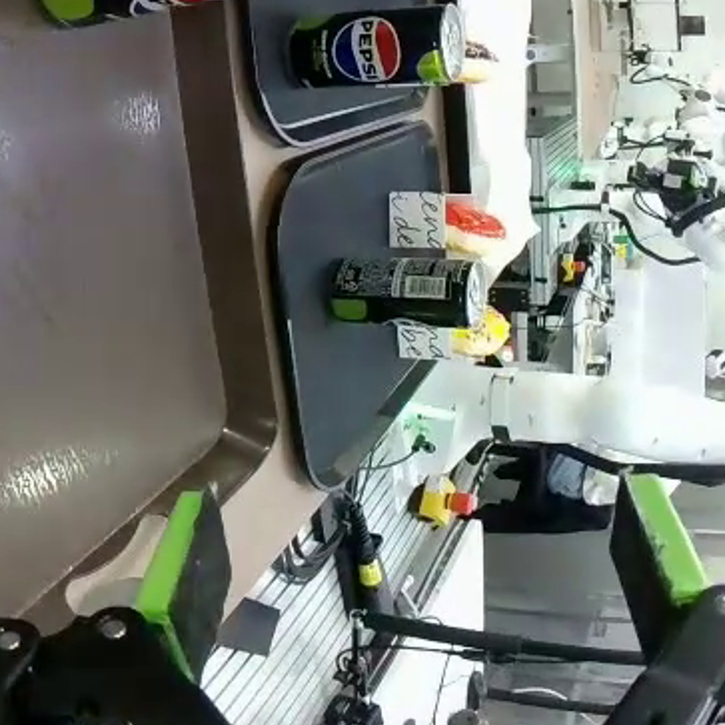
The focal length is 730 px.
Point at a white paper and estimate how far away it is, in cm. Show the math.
Position in the image: (416, 212)
Opposite edges: (390, 221), (444, 221)
Size in pixels = 444 − 390 = 54 px
Actual size ≈ 5.1 cm
Distance from the camera = focal length × actual size ÷ size in pixels = 730 × 5.1 ÷ 54 = 68.9 cm
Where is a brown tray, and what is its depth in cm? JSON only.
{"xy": [2, 208], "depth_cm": 27.1}
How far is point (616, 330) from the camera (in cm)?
308.6
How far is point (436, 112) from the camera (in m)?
0.783
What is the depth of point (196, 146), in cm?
38.8
